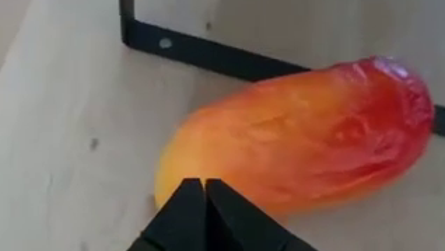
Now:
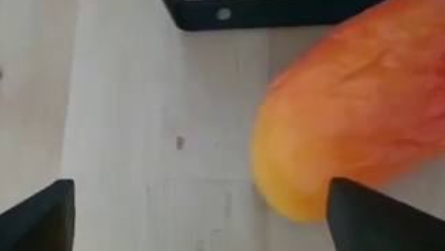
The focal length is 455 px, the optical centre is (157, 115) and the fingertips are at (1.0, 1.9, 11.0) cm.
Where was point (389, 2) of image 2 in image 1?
[301, 76]
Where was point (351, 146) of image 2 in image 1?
[242, 180]
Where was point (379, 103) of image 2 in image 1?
[274, 152]
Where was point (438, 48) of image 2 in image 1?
[329, 122]
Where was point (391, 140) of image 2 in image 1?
[273, 183]
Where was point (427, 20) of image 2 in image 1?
[327, 99]
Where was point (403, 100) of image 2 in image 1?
[293, 155]
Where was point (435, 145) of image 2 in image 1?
[305, 196]
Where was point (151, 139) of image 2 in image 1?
[67, 133]
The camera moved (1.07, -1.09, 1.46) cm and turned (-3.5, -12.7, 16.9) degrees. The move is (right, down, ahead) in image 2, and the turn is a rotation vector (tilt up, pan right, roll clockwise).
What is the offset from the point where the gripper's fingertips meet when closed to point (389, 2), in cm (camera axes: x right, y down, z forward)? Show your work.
In image 1: (301, 76)
Lens distortion: small
Corrected for the turn = (301, 76) rotated by (3.5, 12.7, -16.9) degrees = (398, -18)
Disparity in y = -18 − 2 = -20 px
Pixels from centre = -18 − 115 = -133 px
Depth = (focal length × move down − pixels from centre × move ahead) / disparity = (455 × (-1.09) − (-133) × 1.46) / (-20) = (-495.95 − (-194.18)) / (-20) = -301.77 / (-20) = 15.1 cm
Right of the camera = (x − centre x) × depth / focal length = (389 − 157) × 15.1 / 455 = 7.7 cm
Down from the camera = (y − centre y) × depth / focal length = (2 − 115) × 15.1 / 455 = -3.8 cm
Offset = (right, down, depth) − fingertips = (7.7, -3.8, 15.1) − (1.0, 1.9, 11.0) = (6.7, -5.7, 4.1) cm
Between the fingers? no
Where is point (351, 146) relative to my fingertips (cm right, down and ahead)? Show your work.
In image 1: (242, 180)
Lens distortion: small
Corrected for the turn = (242, 180) rotated by (3.5, 12.7, -16.9) degrees = (363, 111)
Disparity in y = 111 − 146 = -35 px
Pixels from centre = 111 − 115 = -4 px
Depth = (focal length × move down − pixels from centre × move ahead) / disparity = (455 × (-1.09) − (-4) × 1.46) / (-35) = (-495.95 − (-5.84)) / (-35) = -490.11 / (-35) = 14.0 cm
Right of the camera = (x − centre x) × depth / focal length = (351 − 157) × 14.0 / 455 = 6.0 cm
Down from the camera = (y − centre y) × depth / focal length = (146 − 115) × 14.0 / 455 = 1.0 cm
Offset = (right, down, depth) − fingertips = (6.0, 1.0, 14.0) − (1.0, 1.9, 11.0) = (5.0, -0.9, 3.0) cm
Between the fingers? no
